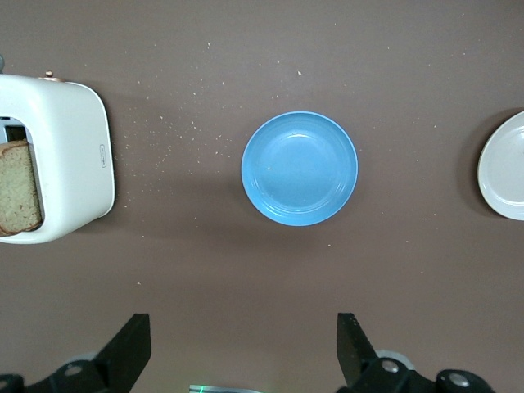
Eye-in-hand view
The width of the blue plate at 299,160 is 197 millimeters.
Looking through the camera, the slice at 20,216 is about 393 millimeters away.
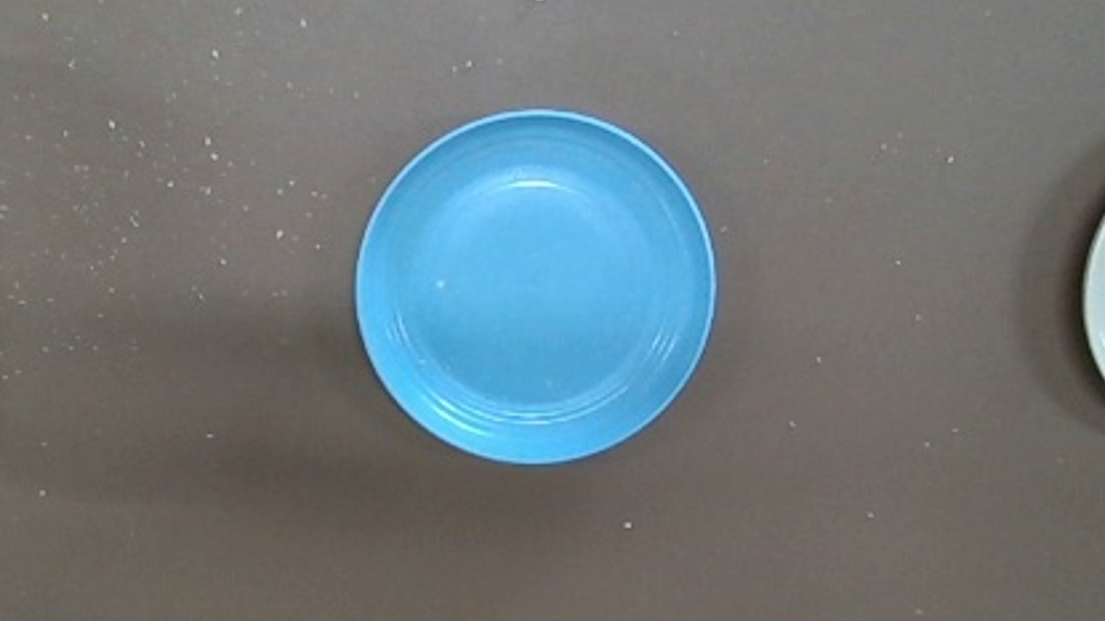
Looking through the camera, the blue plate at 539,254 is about 583 millimeters away.
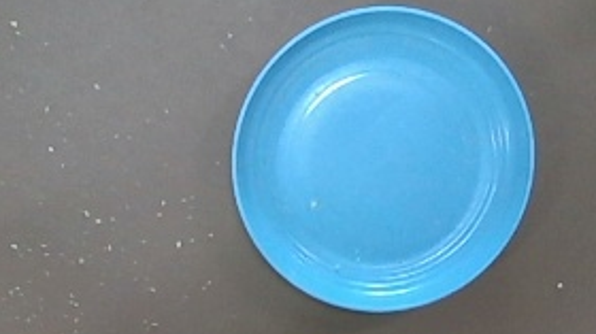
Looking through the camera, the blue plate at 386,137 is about 550 millimeters away.
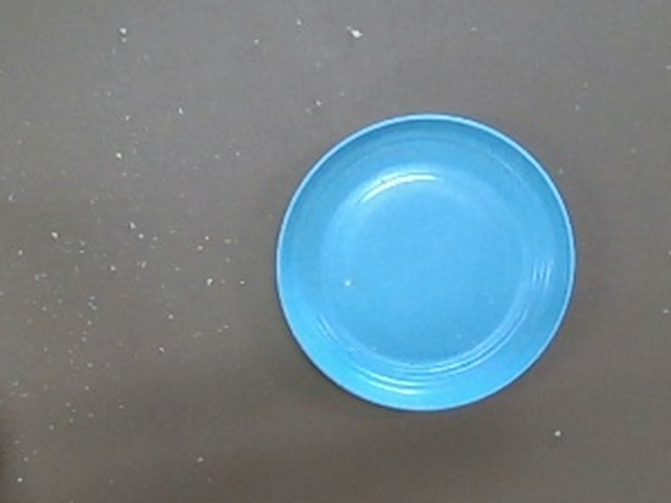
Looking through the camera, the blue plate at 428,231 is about 584 millimeters away.
